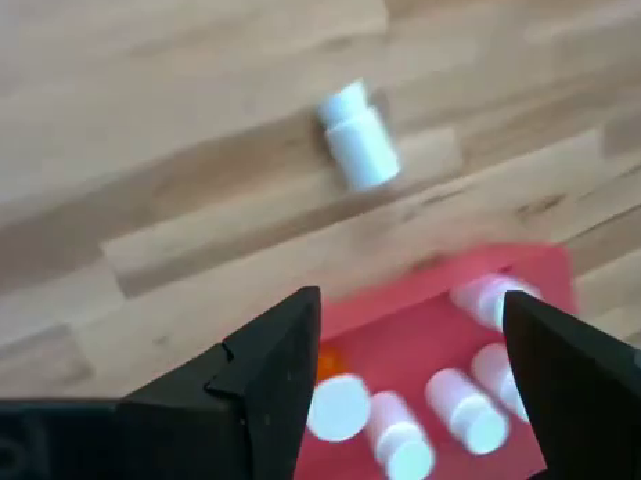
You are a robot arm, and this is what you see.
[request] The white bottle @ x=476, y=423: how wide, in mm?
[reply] 39 mm
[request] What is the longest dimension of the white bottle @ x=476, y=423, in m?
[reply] 0.077 m
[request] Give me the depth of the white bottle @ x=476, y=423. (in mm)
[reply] 338 mm
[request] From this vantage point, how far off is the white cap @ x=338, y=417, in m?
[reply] 0.308 m
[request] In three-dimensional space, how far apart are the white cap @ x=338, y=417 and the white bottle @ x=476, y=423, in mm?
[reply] 108 mm
